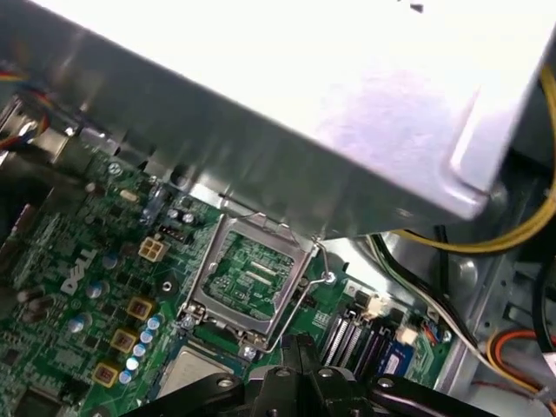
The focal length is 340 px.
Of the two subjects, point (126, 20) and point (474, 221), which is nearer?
point (126, 20)

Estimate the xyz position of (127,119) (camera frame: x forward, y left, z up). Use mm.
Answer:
(117, 52, 32)

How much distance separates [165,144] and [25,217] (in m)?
0.113

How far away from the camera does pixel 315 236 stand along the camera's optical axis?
17.7 cm

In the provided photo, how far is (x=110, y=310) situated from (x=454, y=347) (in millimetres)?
195

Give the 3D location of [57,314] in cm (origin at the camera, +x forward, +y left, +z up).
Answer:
(18.2, 11.8, -5.4)

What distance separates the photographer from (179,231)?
18.4 centimetres

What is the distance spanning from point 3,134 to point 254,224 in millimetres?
123

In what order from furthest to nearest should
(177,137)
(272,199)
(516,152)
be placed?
(516,152)
(272,199)
(177,137)

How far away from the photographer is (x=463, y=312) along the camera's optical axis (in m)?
0.204

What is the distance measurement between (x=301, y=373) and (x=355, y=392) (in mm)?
20

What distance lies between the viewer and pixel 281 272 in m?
0.192

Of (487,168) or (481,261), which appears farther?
(481,261)

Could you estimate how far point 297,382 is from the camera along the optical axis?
0.321 ft

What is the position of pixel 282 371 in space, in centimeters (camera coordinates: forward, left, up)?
(10.5, -0.1, -4.9)

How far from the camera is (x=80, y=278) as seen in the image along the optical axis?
18.4 centimetres

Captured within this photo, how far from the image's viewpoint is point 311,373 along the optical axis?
0.108 m

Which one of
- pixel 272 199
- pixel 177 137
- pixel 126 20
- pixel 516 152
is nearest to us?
pixel 126 20

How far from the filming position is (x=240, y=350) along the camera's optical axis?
0.184 metres

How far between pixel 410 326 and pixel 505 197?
10.5 cm

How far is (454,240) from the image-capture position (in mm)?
210

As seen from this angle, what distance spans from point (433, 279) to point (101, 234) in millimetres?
194
